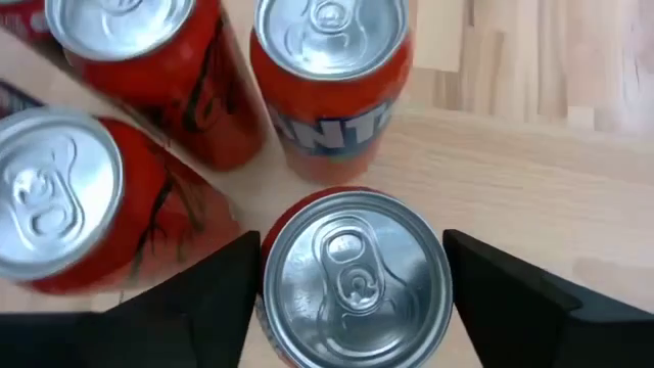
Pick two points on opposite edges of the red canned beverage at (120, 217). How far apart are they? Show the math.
True size ≈ 5.7 cm
Opposite edges: (120, 123), (120, 287)
Size in the image = 287 - 123 = 164 px
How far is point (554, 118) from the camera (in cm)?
28.2
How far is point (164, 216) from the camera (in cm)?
11.8
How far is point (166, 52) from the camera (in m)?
0.117
